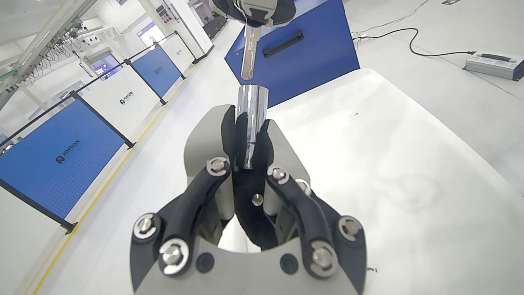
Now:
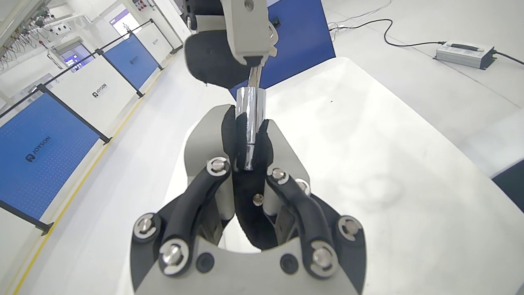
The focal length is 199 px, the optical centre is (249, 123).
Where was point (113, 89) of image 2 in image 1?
[138, 96]
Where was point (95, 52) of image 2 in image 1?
[123, 62]
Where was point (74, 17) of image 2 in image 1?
[105, 29]
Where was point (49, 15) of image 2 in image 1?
[82, 27]
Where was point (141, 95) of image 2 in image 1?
[164, 103]
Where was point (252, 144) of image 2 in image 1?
moved
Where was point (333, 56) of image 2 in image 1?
[358, 67]
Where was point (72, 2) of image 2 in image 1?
[103, 15]
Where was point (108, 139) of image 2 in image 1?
[132, 144]
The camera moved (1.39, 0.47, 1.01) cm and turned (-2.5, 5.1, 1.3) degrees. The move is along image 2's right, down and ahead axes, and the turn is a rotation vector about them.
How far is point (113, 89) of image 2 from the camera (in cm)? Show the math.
Match in image 1: (138, 96)
Lens distortion: small
With the camera's turn undone = (138, 96) rotated by (2.5, -5.1, -1.3) degrees = (112, 88)
Shift in x = 112 - 113 = -1 px, too small to triangulate
Estimated depth: about 361.8 cm
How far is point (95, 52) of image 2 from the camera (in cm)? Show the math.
Match in image 1: (123, 62)
Lens distortion: too large to triangulate
Estimated depth: about 356.8 cm
